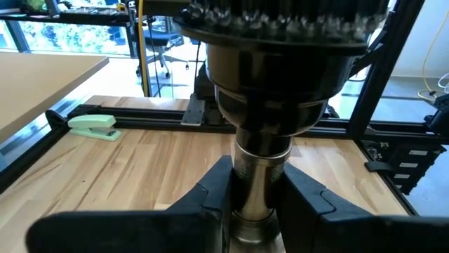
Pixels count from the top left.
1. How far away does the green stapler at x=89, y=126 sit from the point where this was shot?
~55.7 centimeters
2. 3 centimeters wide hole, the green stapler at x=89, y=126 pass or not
No
